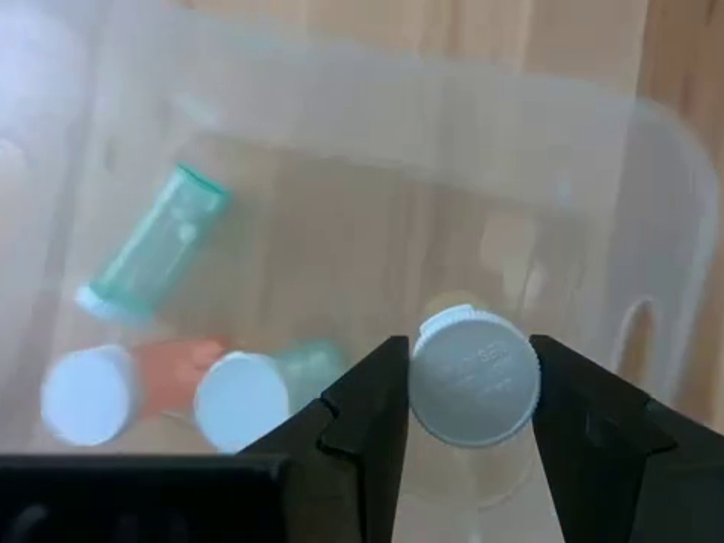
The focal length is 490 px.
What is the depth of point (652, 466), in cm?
5.8
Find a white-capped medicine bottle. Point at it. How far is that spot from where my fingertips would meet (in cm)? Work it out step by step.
Where the fingertips would meet: pixel (475, 360), depth ≈ 11.0 cm
White-capped medicine bottle: pixel (471, 376), depth ≈ 9.9 cm
Forward = object depth - fingertip depth = 9.9 - 11.0 = -1.1 cm
Right of the fingertips ≈ -0.2 cm
Down from the fingertips ≈ 0.1 cm
Distance = sqrt(forward^2 + right^2 + down^2) = sqrt((-1.1)^2 + (-0.2)^2 + 0.1^2) = 1.1 cm
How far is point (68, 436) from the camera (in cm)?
13.2
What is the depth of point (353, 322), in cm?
19.3
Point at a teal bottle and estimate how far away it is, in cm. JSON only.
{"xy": [154, 246], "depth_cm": 18.6}
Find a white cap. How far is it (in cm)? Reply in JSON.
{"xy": [471, 406], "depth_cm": 9.9}
